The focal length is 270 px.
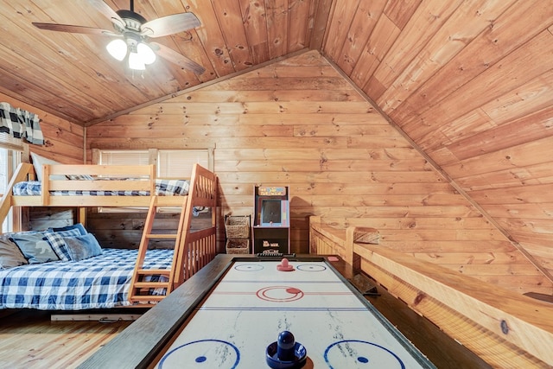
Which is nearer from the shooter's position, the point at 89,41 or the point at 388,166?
the point at 89,41

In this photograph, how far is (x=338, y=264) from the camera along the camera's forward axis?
1407 mm

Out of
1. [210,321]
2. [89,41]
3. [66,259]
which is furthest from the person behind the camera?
[66,259]

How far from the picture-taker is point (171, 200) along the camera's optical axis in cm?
257

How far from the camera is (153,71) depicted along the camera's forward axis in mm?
2904

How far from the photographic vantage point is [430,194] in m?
3.44

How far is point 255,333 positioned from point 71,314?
9.03ft

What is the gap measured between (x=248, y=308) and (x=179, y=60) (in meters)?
1.99

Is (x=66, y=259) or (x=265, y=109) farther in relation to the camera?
(x=265, y=109)

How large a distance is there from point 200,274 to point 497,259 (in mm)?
3766

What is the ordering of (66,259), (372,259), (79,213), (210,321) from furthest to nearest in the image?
(79,213) → (66,259) → (372,259) → (210,321)

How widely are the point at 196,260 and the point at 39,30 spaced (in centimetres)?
223

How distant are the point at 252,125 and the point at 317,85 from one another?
39.2 inches

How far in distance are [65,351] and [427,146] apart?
3982 mm

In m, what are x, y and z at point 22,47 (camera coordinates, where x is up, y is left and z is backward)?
(1.09, 2.02, -2.17)

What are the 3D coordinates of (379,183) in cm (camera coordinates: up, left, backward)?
(1, -131, -347)

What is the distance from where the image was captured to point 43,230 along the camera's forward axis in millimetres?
3098

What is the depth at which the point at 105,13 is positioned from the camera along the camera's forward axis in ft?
5.35

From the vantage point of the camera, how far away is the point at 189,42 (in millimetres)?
2635

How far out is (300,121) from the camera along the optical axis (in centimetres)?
352

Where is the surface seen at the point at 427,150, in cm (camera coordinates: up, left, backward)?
(41, -184, -333)

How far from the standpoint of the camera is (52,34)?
6.90ft

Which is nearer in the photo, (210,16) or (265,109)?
(210,16)
